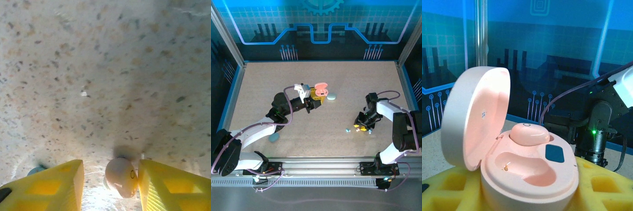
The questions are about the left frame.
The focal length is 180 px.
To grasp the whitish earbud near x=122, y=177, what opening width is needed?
Roughly 1.6 cm

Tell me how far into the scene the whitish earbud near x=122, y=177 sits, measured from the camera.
Roughly 8.5 cm

